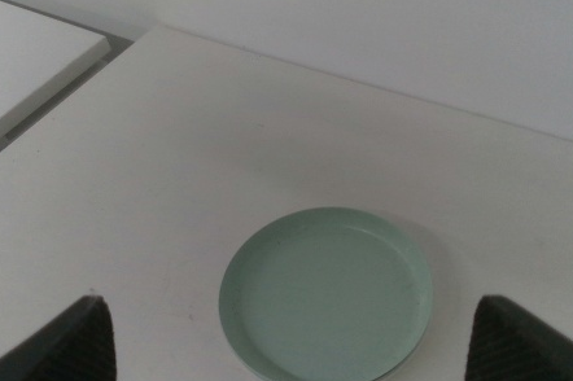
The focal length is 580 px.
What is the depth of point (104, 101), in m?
0.789
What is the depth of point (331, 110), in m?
0.698
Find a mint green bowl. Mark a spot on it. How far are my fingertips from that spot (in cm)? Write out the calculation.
Where the fingertips would meet: pixel (288, 346), depth ≈ 11.9 cm
Mint green bowl: pixel (328, 290), depth ≈ 52.4 cm
Ahead = object depth − fingertip depth = 52.4 − 11.9 = 40.5 cm
Right of the fingertips ≈ 6.1 cm
Down from the fingertips ≈ 6.0 cm
Straight-line distance = √(ahead² + right² + down²) = √(40.5² + 6.1² + 6.0²) = 41.4 cm
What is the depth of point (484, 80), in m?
0.618
